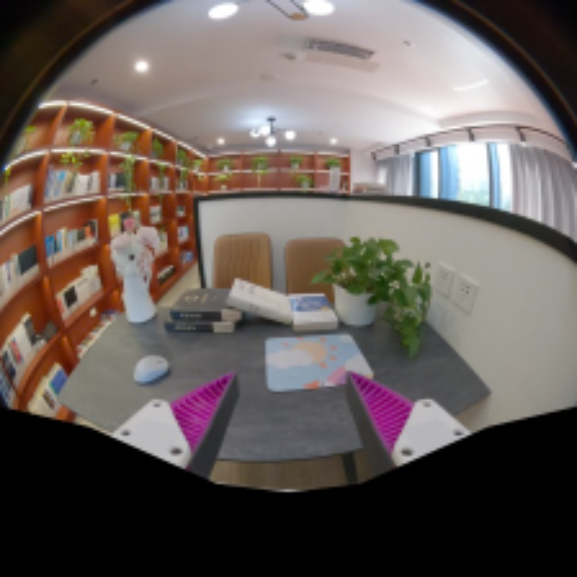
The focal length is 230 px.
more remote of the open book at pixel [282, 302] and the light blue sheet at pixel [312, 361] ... The open book
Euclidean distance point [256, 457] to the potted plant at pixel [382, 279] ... 0.53 m
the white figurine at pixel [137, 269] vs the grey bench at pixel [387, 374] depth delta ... 0.11 m
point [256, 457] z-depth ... 0.30 m
